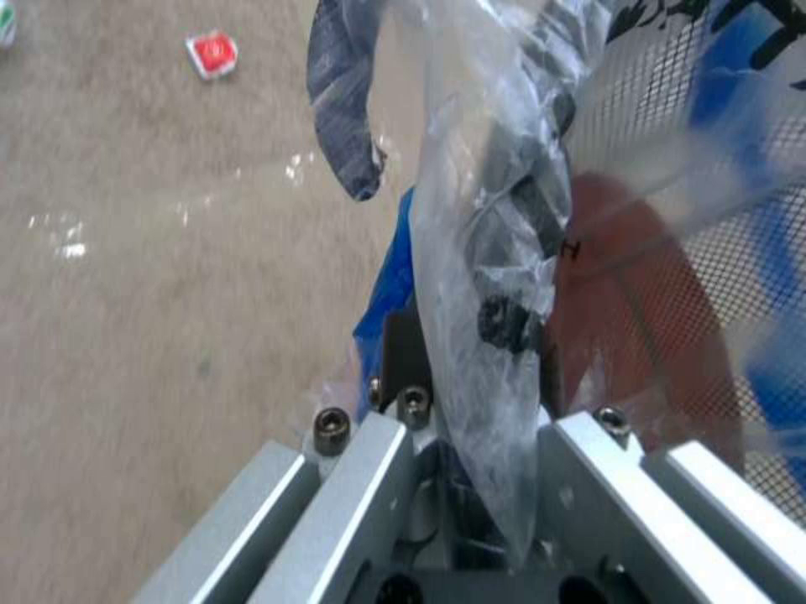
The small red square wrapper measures 5.1 cm across.
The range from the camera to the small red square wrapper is 48.1 cm.
